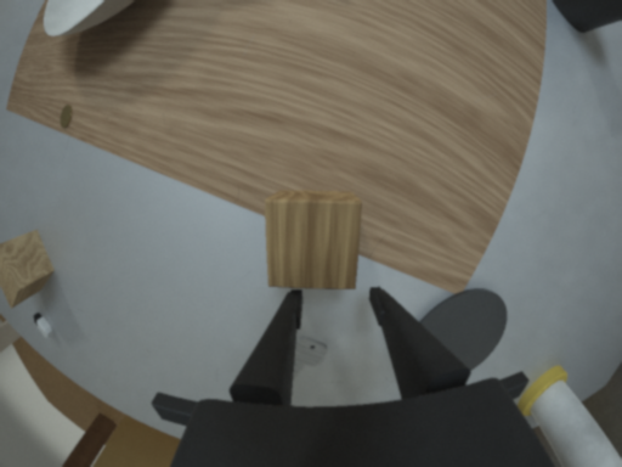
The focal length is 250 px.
Along the viewing direction, how far away is the coin @ (66, 116)?
12.9 centimeters
What distance is there between the coaster @ (469, 324) and the block @ (312, 238)?
15.5 centimeters
what is distance of the block @ (312, 238) to the camera
10.8 centimeters
the depth at the coaster @ (469, 324)?
16.2 centimeters
